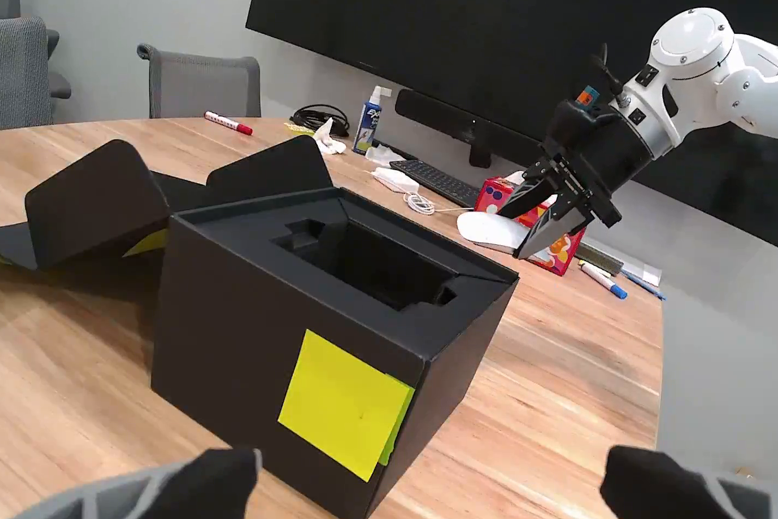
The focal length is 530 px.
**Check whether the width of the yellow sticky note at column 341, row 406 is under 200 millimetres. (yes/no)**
yes

